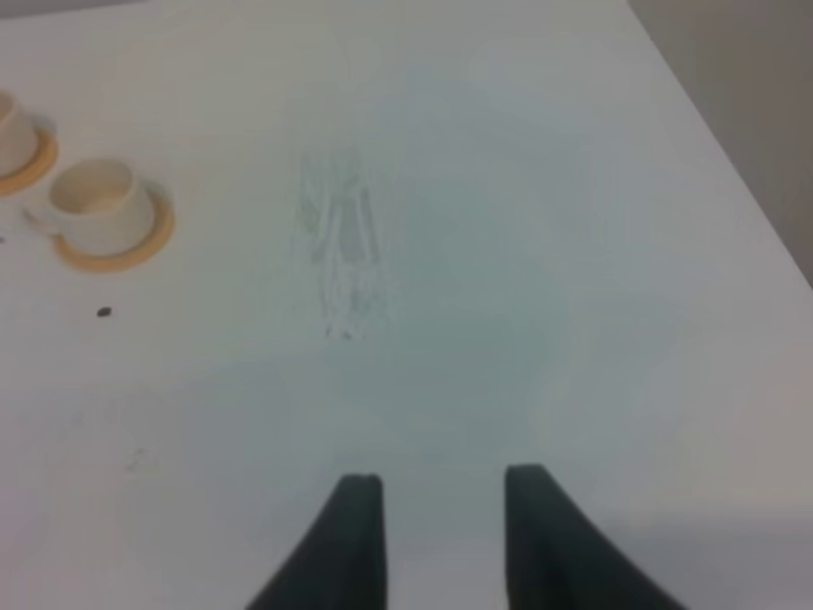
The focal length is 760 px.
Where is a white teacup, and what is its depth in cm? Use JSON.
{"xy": [117, 206], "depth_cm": 44.3}
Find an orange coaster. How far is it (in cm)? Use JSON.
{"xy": [43, 159], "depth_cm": 53.2}
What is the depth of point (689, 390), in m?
0.408
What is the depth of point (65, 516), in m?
0.372
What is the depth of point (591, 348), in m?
0.427
